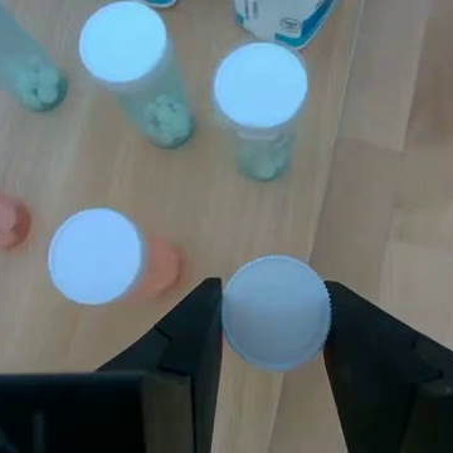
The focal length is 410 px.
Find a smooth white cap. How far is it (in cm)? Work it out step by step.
Location: (98, 249)
Edges: (61, 291), (131, 221)
Size in pixels = sqrt((131 - 61)^2 + (291 - 221)^2) = 99 px
Real size ≈ 2.6 cm
Depth = focal length * real size / size in pixels = 410 * 2.6 / 99 = 10.8 cm
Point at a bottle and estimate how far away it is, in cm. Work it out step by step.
Location: (126, 43)
Edges: (116, 97), (173, 48)
Size in pixels = sqrt((173 - 116)^2 + (97 - 48)^2) = 75 px
Real size ≈ 2.2 cm
Depth = focal length * real size / size in pixels = 410 * 2.2 / 75 = 12.0 cm
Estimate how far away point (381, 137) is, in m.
0.218
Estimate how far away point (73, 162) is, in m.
0.179
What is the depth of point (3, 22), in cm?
13.7
